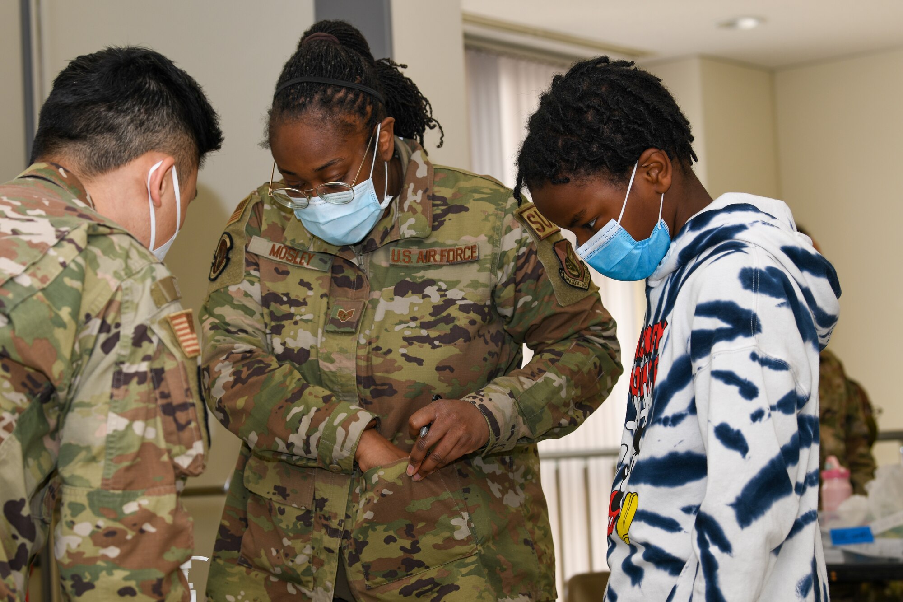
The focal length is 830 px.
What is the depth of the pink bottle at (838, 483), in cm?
280.9
